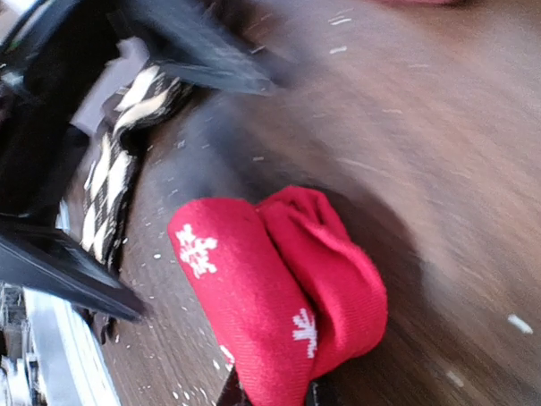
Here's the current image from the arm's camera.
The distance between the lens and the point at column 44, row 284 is eight centimetres.
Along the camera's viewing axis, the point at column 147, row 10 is ten centimetres out.
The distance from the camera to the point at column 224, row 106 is fifteen centimetres.
